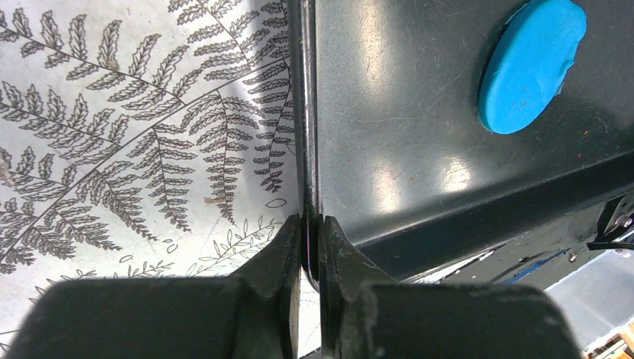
[request] Estimate the distance from the camera to the point at 156,203.
a: 11.9 cm b: 5.5 cm
[reply] a: 11.9 cm
[request] What's the distance to the point at 132,262 from the camera position?
a: 6.6 cm b: 12.6 cm c: 24.1 cm d: 3.5 cm
[reply] b: 12.6 cm
[request] What depth would a depth sensor at the camera report for the point at 82,235?
a: 16.7 cm b: 11.3 cm
[reply] b: 11.3 cm
